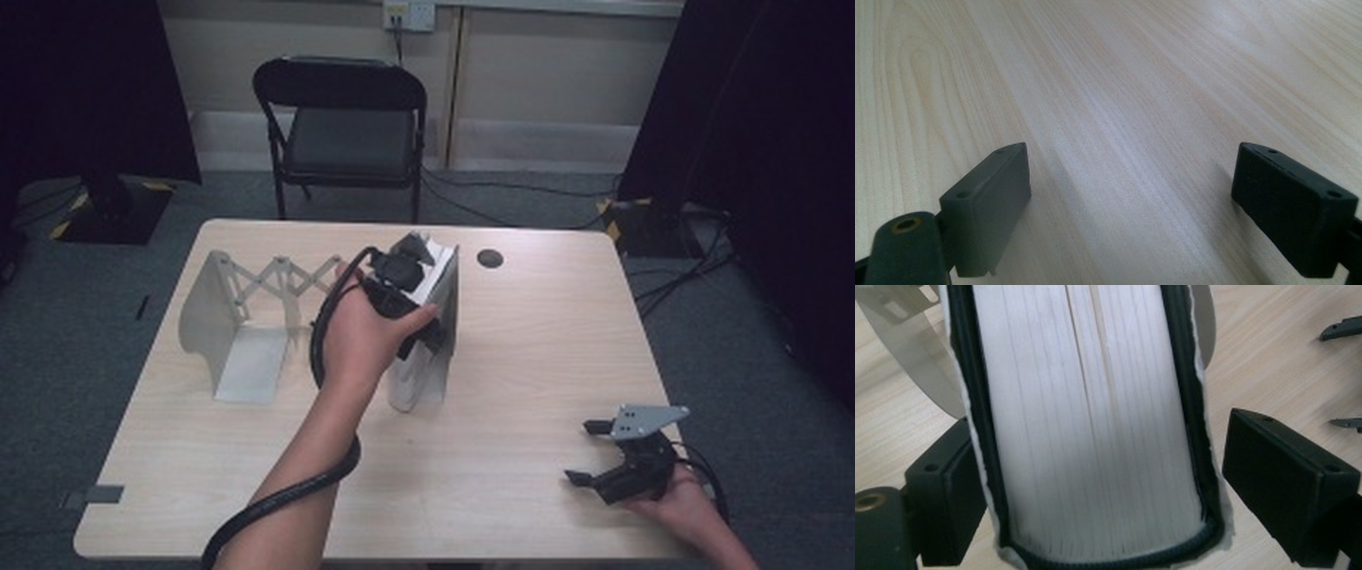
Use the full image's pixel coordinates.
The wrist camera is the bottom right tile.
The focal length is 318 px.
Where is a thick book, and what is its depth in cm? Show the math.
Position in the image: (1093, 395)
Edge pixels: (967, 413), (1203, 378)
Apparent size = sqrt((1203 - 967)^2 + (413 - 378)^2) = 239 px
Real size: about 4.3 cm
Depth = focal length * real size / apparent size = 318 * 4.3 / 239 = 5.7 cm
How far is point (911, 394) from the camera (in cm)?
24.9
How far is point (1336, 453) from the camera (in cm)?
29.7
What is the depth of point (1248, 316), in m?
0.299
